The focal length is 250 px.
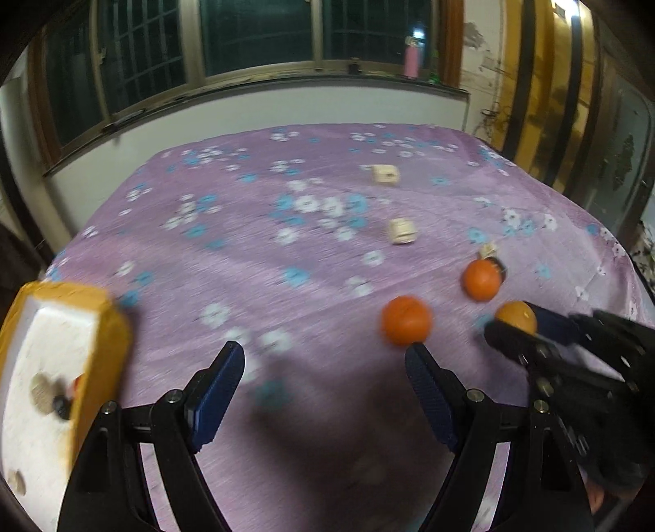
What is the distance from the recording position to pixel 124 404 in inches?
4.76

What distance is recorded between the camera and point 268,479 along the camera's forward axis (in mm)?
102

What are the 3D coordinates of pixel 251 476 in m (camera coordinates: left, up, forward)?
(0.040, -0.109, 0.102)

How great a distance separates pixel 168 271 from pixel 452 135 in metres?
0.565

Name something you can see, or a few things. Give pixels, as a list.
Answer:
- yellow-rimmed white tray (102, 327)

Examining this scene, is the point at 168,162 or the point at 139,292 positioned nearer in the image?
the point at 139,292

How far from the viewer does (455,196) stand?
0.279 m

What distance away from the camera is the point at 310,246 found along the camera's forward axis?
8.67 inches

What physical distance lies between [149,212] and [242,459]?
1.094 feet

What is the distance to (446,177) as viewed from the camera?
0.310 metres

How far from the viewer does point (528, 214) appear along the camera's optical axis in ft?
0.750

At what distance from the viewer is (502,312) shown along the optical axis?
0.440 ft

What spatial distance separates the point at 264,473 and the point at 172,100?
1.375 metres

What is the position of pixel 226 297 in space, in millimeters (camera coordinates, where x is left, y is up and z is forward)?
(76, -16, 186)

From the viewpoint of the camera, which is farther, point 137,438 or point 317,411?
point 317,411

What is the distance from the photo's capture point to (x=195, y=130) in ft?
3.100

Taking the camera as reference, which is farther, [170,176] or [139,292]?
[170,176]

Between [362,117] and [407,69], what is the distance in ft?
1.108
